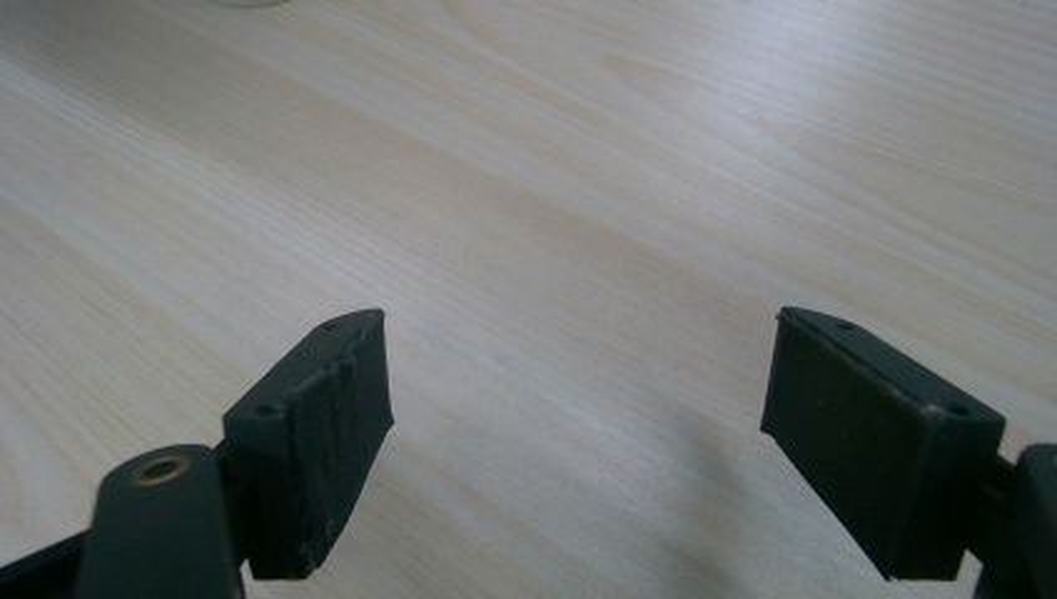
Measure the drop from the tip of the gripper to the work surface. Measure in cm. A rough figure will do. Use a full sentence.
To bring its tips level with the work surface, the hand must descend 2 cm.
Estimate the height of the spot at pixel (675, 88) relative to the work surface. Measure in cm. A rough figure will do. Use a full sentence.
Measured up from the work surface, the spot at pixel (675, 88) is at 0 cm.
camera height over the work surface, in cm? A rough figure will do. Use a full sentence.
The camera is 12 cm above the work surface.
